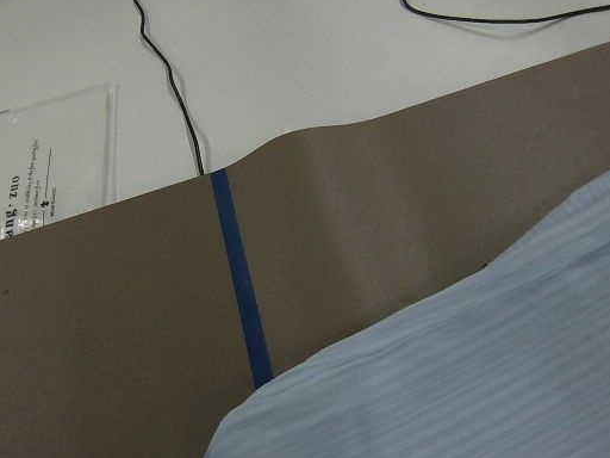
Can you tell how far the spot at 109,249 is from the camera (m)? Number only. 0.323
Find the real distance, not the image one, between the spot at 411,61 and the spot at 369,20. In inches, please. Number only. 2.9
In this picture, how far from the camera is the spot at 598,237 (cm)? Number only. 26.2
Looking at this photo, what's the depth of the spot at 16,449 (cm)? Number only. 27.1
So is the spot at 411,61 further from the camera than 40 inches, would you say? nope
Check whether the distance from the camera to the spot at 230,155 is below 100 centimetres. yep
